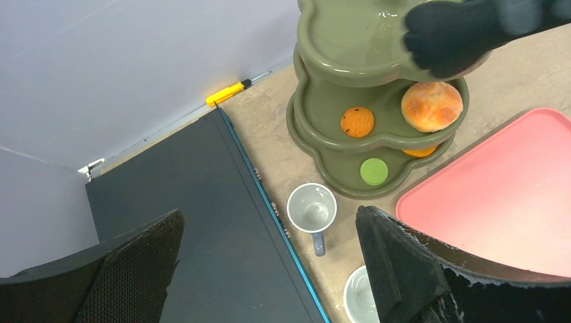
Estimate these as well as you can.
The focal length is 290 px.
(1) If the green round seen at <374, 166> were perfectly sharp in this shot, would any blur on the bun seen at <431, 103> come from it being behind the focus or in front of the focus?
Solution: in front of the focus
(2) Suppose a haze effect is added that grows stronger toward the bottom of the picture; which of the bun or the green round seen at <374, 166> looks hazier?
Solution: the green round
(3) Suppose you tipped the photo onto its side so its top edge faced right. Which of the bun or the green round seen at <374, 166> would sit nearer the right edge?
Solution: the bun
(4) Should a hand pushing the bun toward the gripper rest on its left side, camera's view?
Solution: no
